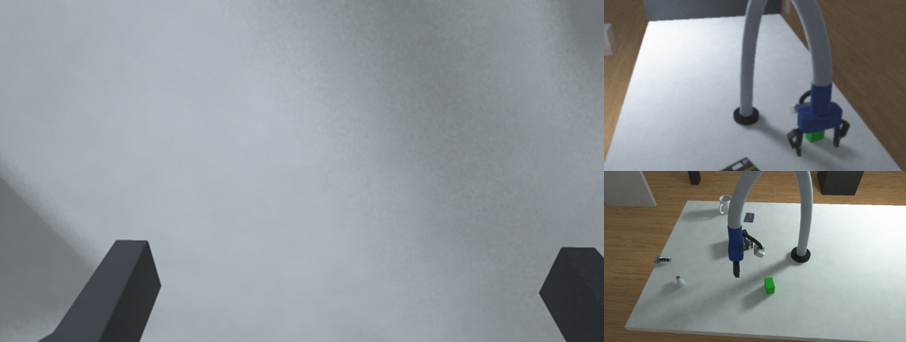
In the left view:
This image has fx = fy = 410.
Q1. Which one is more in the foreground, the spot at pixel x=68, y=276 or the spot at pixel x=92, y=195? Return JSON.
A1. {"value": "spot at pixel x=92, y=195"}

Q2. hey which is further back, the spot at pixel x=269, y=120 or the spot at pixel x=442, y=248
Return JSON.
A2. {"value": "spot at pixel x=442, y=248"}

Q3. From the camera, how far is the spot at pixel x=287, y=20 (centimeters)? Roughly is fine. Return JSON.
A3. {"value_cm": 14}

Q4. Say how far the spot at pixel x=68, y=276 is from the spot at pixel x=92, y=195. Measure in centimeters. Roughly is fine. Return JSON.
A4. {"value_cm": 6}

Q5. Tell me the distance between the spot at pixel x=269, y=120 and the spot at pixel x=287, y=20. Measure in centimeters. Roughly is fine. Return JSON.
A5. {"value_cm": 4}

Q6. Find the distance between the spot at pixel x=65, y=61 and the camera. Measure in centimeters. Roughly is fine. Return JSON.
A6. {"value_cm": 15}

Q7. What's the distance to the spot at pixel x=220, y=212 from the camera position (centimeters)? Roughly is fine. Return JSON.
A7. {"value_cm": 20}

